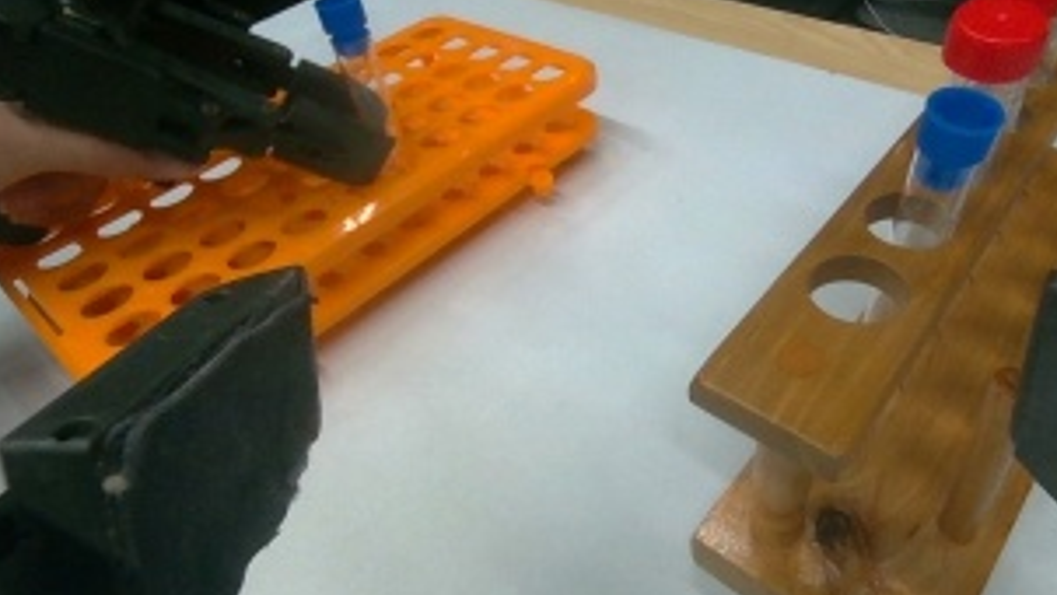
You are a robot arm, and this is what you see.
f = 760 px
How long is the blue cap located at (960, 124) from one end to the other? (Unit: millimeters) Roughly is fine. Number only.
21

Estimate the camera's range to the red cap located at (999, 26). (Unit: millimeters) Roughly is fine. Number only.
171

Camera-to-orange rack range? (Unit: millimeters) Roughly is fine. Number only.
352

